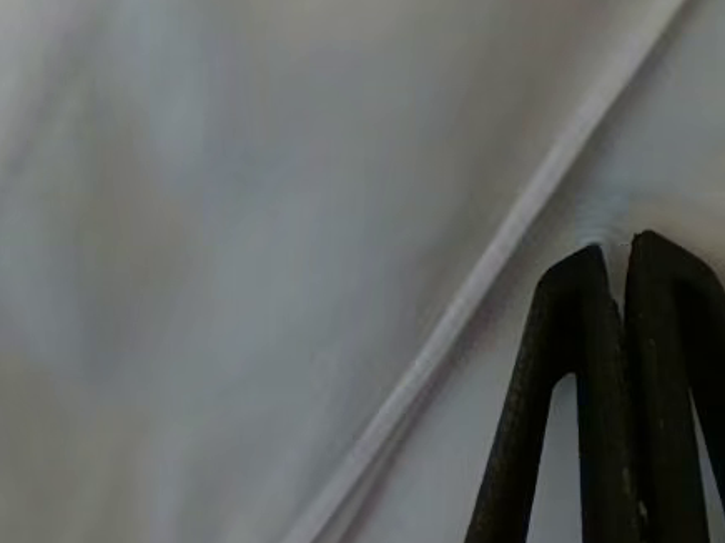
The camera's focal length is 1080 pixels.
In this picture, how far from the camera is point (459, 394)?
4.8in
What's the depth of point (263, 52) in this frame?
4.4in
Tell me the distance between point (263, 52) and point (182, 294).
1.1in
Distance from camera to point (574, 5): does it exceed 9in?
no
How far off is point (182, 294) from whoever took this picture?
4.7in
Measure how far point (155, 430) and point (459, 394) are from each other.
1.4in
